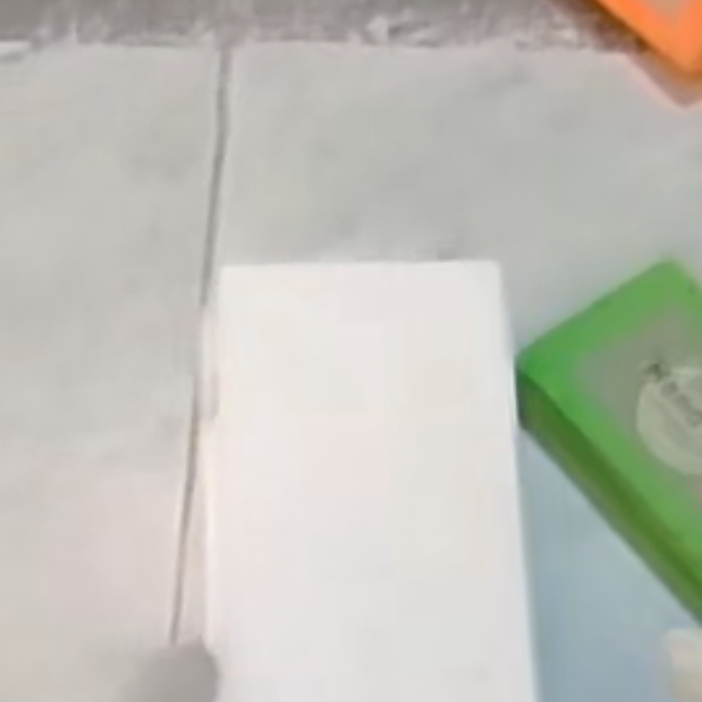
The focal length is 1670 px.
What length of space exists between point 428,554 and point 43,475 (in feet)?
0.435

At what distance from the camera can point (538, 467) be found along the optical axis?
1.611 feet

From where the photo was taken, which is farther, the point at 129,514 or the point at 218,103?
the point at 218,103

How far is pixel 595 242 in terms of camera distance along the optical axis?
1.749ft

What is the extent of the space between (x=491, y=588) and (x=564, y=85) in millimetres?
218

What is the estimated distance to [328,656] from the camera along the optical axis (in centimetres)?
39.7

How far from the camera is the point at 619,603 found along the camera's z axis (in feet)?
1.558

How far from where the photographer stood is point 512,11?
58.9cm

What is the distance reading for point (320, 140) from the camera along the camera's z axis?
54.9cm

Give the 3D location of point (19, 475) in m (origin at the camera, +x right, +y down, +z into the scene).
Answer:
(-0.097, 0.037, 0.485)

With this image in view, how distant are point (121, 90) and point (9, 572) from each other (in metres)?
0.176

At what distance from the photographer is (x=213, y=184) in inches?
21.24

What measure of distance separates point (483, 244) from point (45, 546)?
168mm

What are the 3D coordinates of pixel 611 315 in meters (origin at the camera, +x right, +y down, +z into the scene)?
(0.075, -0.010, 0.490)

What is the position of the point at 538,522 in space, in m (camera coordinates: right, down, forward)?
(0.053, 0.049, 0.483)

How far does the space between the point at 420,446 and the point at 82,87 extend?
209 millimetres

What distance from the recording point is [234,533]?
0.416 meters

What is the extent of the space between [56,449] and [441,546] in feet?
0.444

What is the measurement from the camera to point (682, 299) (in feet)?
1.605
